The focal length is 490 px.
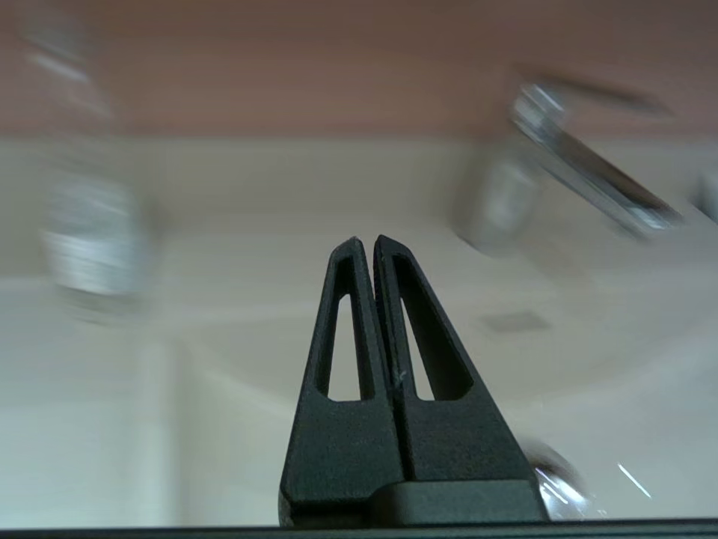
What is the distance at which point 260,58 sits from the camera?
1.226 ft

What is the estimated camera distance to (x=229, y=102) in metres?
0.390

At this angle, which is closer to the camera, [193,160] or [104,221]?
[104,221]

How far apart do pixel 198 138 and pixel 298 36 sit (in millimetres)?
116

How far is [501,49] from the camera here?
41.4cm

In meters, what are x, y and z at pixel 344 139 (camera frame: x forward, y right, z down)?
(0.431, -0.014, -0.115)

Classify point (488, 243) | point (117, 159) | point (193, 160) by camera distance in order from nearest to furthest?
point (117, 159), point (193, 160), point (488, 243)

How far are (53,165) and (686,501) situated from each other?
58.6cm

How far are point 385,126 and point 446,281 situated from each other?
147mm

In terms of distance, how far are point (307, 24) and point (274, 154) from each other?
0.107 metres

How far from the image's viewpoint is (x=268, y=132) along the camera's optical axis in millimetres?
415

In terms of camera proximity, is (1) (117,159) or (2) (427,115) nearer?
(1) (117,159)

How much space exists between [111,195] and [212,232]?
0.354 ft

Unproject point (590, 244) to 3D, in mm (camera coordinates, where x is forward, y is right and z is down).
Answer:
(505, 233, -25)

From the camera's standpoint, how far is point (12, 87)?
32.7 cm

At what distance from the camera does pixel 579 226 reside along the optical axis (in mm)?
526

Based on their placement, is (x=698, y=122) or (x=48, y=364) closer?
(x=48, y=364)

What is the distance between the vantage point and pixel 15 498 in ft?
0.988

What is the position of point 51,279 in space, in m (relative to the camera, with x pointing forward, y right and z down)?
(0.444, -0.295, 0.009)

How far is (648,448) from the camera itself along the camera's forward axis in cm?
46.5

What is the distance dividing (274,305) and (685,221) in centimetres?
46.3

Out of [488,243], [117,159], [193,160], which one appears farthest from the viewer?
[488,243]

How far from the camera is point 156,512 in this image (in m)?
0.250
